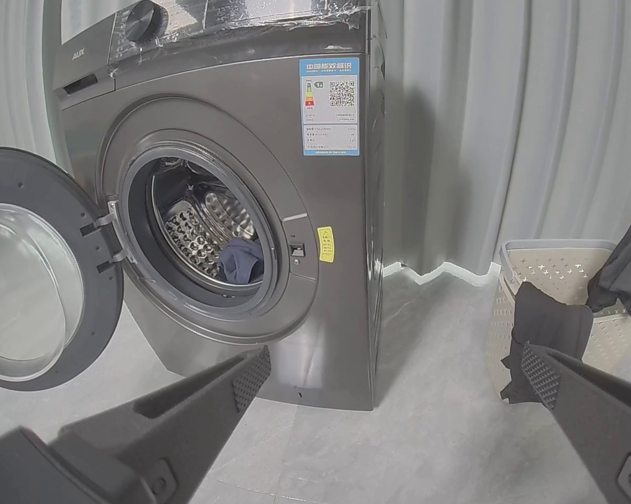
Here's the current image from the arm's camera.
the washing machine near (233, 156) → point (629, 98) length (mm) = 1256
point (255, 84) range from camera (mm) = 285
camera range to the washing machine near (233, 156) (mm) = 354
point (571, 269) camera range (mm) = 519
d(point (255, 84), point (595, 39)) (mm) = 1067
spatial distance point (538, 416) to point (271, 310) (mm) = 674
